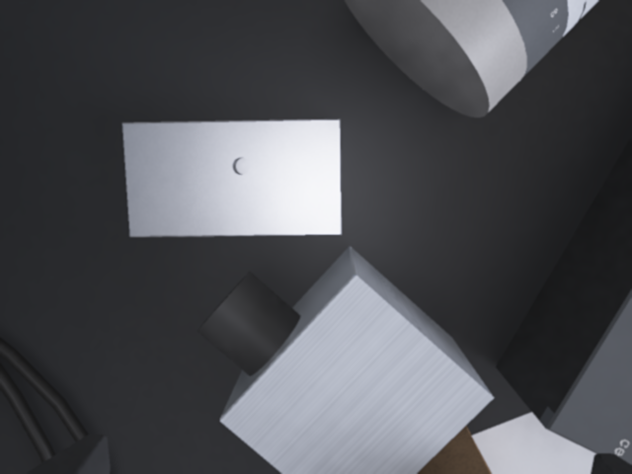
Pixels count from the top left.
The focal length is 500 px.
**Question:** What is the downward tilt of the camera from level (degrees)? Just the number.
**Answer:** 82

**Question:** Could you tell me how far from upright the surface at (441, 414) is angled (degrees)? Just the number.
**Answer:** 90

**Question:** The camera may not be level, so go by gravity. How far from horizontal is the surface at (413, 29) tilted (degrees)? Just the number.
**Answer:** 90

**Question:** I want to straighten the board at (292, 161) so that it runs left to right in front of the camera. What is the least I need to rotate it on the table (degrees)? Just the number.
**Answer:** 1

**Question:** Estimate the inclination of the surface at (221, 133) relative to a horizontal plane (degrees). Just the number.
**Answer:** 0

